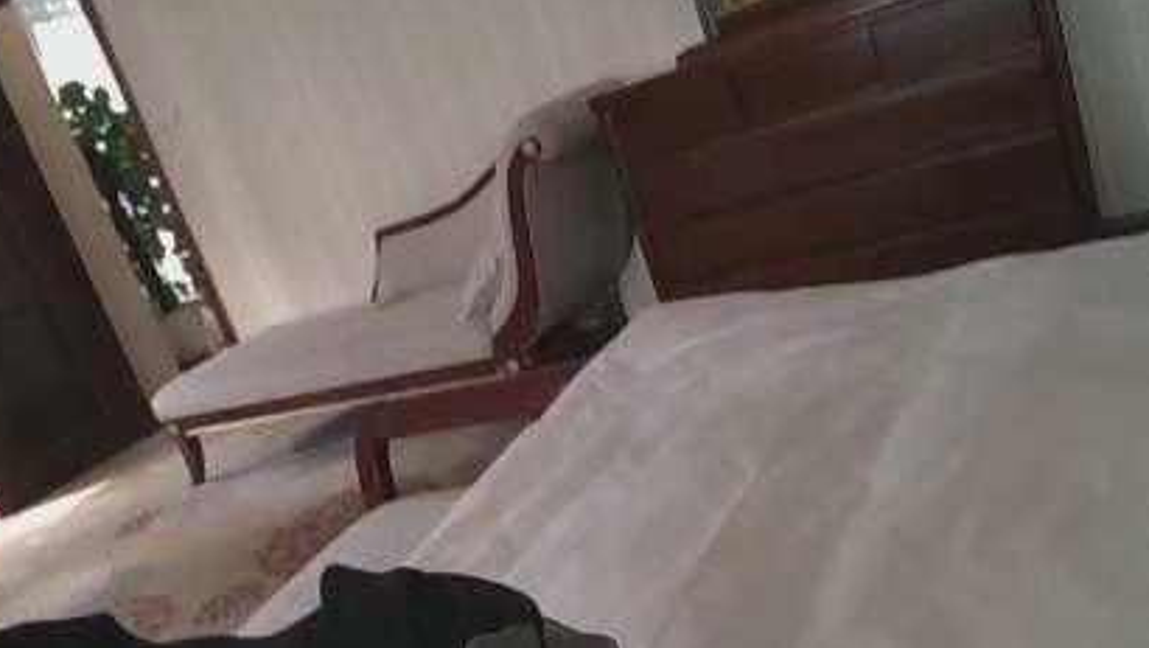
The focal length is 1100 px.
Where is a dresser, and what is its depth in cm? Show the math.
Pixel: (884, 127)
Opposite edges: (626, 179), (1071, 88)
Apparent size = √((1071 - 626)² + (179 - 88)²) = 454 px
Physical size ≈ 110.9 cm
Depth = focal length × physical size / apparent size = 1100 × 110.9 / 454 = 268.7 cm
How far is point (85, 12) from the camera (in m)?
4.354
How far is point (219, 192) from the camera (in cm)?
440.1
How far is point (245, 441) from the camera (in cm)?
443.0
